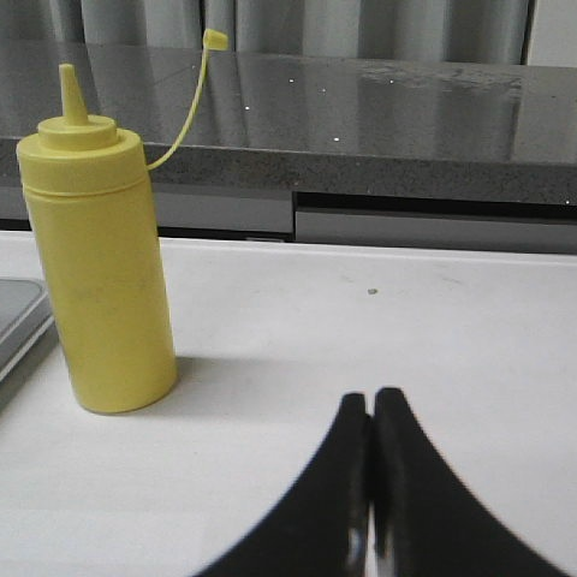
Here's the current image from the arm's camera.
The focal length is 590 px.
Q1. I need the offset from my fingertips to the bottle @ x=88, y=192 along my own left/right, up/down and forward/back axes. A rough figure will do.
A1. left by 145 millimetres; up by 5 millimetres; forward by 192 millimetres

